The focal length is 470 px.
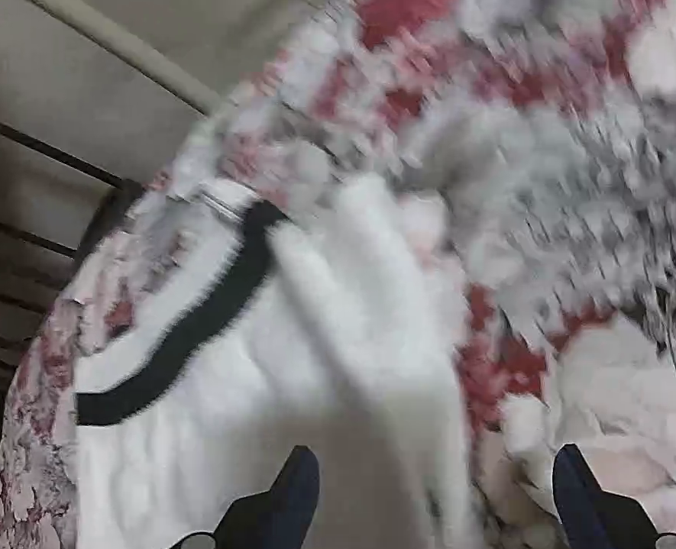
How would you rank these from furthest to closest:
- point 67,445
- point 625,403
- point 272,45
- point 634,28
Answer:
point 272,45, point 67,445, point 634,28, point 625,403

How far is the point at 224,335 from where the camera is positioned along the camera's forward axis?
236 mm

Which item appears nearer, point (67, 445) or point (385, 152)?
point (385, 152)

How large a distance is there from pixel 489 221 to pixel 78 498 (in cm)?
42.4

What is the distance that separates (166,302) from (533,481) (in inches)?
9.11

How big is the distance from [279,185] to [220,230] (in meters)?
0.05

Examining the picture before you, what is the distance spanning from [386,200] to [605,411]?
0.11 m

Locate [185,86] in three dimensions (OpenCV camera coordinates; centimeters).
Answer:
(-18.8, -22.3, 51.1)

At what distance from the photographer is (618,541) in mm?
63

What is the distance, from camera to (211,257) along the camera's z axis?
26.3 cm

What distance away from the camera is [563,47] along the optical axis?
0.15 m

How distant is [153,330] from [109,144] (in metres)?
0.62

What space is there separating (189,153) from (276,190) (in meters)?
0.11

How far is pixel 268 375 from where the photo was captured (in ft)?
0.69

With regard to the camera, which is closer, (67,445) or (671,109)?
(671,109)

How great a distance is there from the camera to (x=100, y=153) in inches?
30.00

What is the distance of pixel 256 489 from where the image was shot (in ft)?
0.66

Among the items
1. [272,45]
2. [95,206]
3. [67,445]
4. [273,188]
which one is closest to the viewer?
[273,188]

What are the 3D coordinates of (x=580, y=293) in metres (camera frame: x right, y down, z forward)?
(0.074, 0.005, 0.131)

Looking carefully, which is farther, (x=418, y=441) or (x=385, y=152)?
(x=385, y=152)

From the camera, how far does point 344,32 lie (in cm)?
21.5

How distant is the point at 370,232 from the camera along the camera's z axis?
7.05 inches

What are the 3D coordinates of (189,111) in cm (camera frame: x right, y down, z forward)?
(-26.4, -28.0, 75.4)
